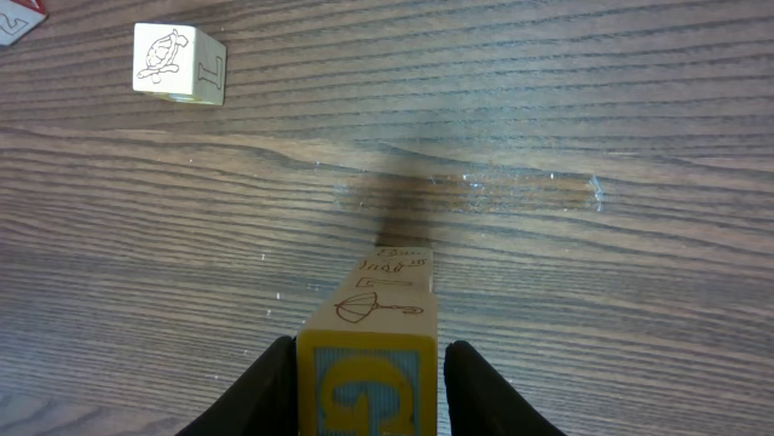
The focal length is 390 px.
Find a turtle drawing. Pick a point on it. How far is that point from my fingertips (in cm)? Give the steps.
Where the fingertips would meet: pixel (382, 360), depth ≈ 9.5 cm
Turtle drawing: pixel (162, 52), depth ≈ 17.7 cm
Forward = object depth - fingertip depth = 17.7 - 9.5 = 8.2 cm
Right of the fingertips ≈ -10.1 cm
Down from the fingertips ≈ -10.9 cm
Straight-line distance = √(forward² + right² + down²) = √(8.2² + (-10.1)² + (-10.9)²) = 17.0 cm
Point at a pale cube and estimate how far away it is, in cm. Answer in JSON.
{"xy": [178, 72], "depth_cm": 17.7}
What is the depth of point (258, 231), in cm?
21.1
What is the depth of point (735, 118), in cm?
17.7
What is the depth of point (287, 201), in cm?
20.7
